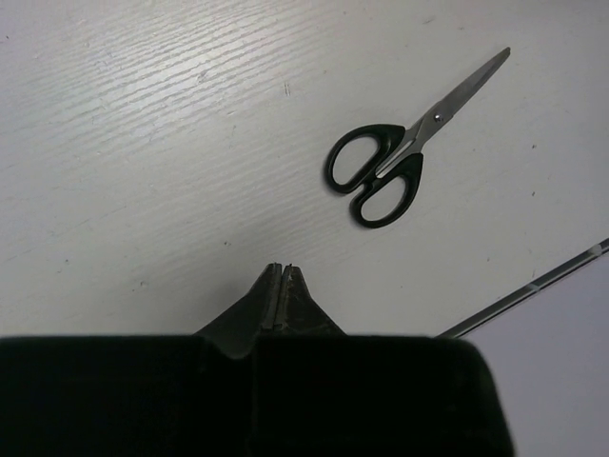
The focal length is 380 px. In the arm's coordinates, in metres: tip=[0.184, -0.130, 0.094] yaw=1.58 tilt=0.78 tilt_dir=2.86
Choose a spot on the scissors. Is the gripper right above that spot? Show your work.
Scissors: pixel (396, 159)
Spot straight below the gripper: (251, 239)
Gap right in the image ≈ 0.093 m
Gap up in the image ≈ 0.049 m
Image right, in the arm's axes = (cos(yaw), sin(yaw)) = (cos(1.58), sin(1.58)) = (-0.009, 1.000)
Image up, in the arm's axes = (-sin(yaw), cos(yaw)) = (-1.000, -0.009)
Move = gap right × image right + gap up × image up = 0.093 × (-0.009, 1.000) + 0.049 × (-1.000, -0.009) = (-0.050, 0.093) m
Target = tip + move = (0.184, -0.130) + (-0.050, 0.093) = (0.134, -0.037) m
Length of the move = √((-0.050)² + 0.093²) = 0.106 m
Lined up (within 0.02 m)? 0.106 ≥ 0.02, so no
